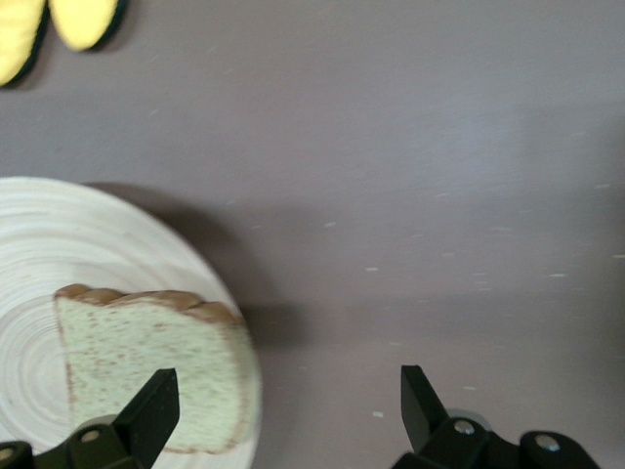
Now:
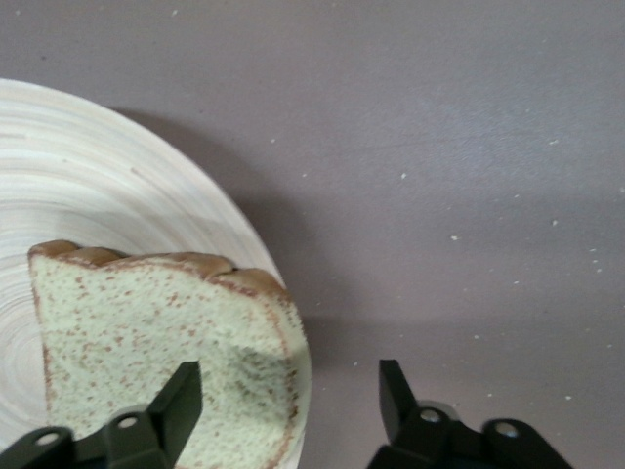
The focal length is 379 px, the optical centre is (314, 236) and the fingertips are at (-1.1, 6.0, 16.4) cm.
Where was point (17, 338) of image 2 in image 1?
[46, 357]
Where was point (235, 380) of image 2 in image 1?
[204, 382]
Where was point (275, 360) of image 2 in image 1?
[231, 367]
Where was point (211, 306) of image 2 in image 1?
[184, 330]
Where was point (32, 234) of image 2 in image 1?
[56, 280]
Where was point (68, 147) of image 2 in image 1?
[80, 219]
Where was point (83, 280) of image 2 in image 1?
[94, 314]
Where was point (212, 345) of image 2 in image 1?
[187, 358]
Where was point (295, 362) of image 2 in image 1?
[245, 368]
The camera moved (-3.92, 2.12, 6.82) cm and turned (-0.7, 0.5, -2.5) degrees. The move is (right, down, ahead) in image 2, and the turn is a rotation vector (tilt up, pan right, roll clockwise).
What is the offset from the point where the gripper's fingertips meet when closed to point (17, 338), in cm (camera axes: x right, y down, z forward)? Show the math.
In image 1: (46, 357)
Lens distortion: small
Without the rotation = (46, 357) rotated by (0.7, -0.5, 2.5) degrees = (37, 341)
Shift in x = 37 - 17 = 20 px
Pixels from centre = 37 - 314 = -277 px
Depth = (focal length × move right - pixels from centre × move ahead) / shift = (379 × (-3.92) - (-277) × 6.82) / 20 = (-1485.68 - (-1889.14)) / 20 = 403.46 / 20 = 20.2 cm
Right of the camera ≈ -16.1 cm
Down from the camera ≈ 5.6 cm
Offset = (right, down, depth) - fingertips = (-16.1, 5.6, 20.2) - (-1.1, 6.0, 16.4) = (-15.0, -0.4, 3.8) cm
Between the fingers? no
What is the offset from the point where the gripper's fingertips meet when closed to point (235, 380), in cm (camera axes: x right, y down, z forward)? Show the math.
In image 1: (204, 382)
Lens distortion: small
Without the rotation = (204, 382) rotated by (0.7, -0.5, 2.5) degrees = (195, 372)
Shift in x = 195 - 235 = -40 px
Pixels from centre = 195 - 314 = -119 px
Depth = (focal length × move right - pixels from centre × move ahead) / shift = (379 × (-3.92) - (-119) × 6.82) / (-40) = (-1485.68 - (-811.58)) / (-40) = -674.1 / (-40) = 16.9 cm
Right of the camera = (x - centre x) × depth / focal length = (235 - 314) × 16.9 / 379 = -3.5 cm
Down from the camera = (y - centre y) × depth / focal length = (380 - 236) × 16.9 / 379 = 6.4 cm
Offset = (right, down, depth) - fingertips = (-3.5, 6.4, 16.9) - (-1.1, 6.0, 16.4) = (-2.4, 0.4, 0.5) cm
Between the fingers? maybe
